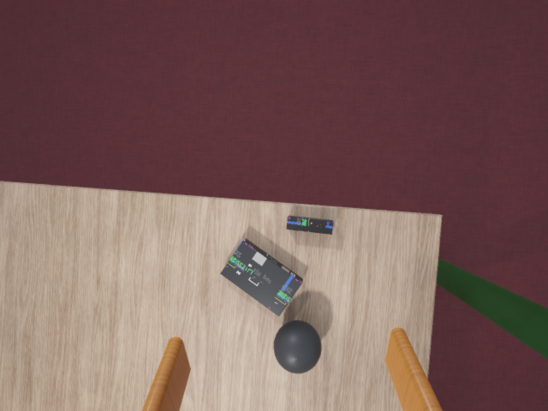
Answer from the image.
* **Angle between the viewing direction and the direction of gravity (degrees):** 8
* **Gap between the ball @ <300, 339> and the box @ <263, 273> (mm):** 11
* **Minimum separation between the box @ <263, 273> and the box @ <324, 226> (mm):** 43
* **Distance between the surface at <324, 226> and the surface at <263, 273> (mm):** 95
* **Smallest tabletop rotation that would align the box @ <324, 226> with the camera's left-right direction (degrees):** 6
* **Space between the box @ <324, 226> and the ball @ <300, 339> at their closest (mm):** 107
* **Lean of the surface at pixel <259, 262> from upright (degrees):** 90
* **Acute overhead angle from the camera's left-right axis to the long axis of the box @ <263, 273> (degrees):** 34
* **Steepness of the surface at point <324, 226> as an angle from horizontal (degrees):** 0
